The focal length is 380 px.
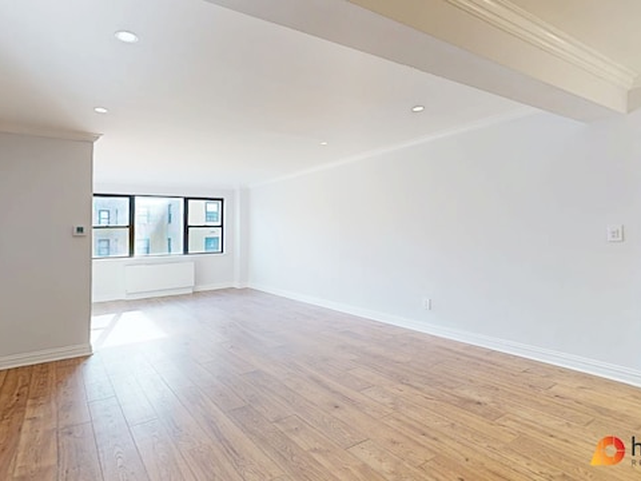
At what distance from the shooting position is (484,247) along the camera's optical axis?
382cm

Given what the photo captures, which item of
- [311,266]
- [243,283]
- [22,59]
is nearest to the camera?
[22,59]

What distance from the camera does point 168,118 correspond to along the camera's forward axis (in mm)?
3506

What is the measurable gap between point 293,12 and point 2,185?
138 inches

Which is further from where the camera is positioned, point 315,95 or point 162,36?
point 315,95

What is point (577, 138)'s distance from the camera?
313 centimetres

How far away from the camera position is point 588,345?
310 cm

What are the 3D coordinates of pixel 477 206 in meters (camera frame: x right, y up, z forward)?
(1.60, 0.35, 3.87)

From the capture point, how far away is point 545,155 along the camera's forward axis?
3.33m

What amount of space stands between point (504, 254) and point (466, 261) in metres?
0.41

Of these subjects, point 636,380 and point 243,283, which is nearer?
point 636,380

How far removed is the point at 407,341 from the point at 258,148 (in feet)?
9.45

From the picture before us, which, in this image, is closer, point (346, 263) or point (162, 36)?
point (162, 36)

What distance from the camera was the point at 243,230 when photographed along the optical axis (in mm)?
8344

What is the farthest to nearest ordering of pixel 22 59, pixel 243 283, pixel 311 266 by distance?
1. pixel 243 283
2. pixel 311 266
3. pixel 22 59

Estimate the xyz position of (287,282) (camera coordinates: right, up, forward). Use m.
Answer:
(-0.59, -0.78, 7.10)

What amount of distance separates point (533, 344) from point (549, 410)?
43.4 inches

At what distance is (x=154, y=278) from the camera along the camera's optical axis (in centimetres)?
726

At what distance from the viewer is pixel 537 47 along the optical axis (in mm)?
2151

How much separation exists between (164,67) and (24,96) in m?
1.31

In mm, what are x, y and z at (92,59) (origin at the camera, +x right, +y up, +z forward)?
(-1369, 1091, 2344)

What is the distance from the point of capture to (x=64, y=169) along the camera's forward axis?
12.6 ft

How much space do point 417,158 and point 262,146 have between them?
1.85 m
